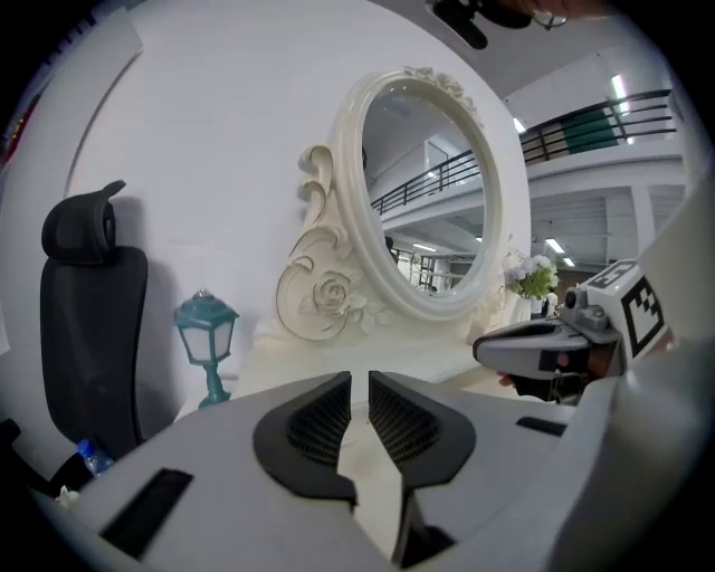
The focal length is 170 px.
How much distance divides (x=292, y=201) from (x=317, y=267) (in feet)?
0.357

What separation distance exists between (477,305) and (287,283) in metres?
0.467

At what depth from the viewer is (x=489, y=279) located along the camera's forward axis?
16.23 inches

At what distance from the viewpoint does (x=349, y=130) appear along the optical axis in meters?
0.223

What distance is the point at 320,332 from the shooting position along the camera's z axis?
0.865 ft

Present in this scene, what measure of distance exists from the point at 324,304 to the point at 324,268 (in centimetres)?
5.6

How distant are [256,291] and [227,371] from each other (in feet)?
0.500

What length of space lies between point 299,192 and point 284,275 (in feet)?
0.419

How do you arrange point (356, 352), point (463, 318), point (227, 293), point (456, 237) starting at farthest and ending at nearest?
1. point (456, 237)
2. point (463, 318)
3. point (356, 352)
4. point (227, 293)

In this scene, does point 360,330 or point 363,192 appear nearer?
point 363,192

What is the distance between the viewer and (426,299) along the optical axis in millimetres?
322

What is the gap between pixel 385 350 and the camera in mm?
311

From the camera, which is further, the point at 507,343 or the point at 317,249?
the point at 317,249

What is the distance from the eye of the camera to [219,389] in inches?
6.62

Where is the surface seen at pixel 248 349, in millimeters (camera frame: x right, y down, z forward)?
(-177, 103, 238)

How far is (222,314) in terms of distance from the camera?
15.9 cm

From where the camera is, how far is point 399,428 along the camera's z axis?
0.230ft

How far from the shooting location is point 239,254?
217mm

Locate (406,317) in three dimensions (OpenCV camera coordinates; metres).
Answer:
(0.097, 0.064, 0.326)

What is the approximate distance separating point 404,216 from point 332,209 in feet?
13.404

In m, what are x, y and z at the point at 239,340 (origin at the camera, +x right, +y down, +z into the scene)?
(-0.190, 0.088, 0.233)

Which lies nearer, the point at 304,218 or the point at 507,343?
the point at 507,343

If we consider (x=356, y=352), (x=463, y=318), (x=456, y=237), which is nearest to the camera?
(x=356, y=352)
